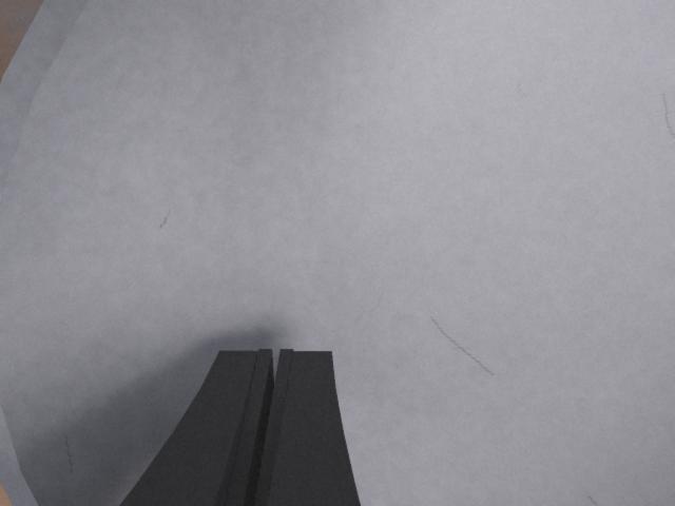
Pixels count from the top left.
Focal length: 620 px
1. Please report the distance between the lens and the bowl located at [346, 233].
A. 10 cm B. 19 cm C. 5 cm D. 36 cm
A
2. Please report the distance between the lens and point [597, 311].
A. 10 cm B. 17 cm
A
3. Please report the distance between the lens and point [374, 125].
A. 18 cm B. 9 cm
B
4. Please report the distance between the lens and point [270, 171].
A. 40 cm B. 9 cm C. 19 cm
B
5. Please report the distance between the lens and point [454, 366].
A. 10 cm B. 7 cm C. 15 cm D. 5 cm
A
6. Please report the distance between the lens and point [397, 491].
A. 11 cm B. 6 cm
A
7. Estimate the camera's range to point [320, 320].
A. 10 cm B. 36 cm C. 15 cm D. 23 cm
A
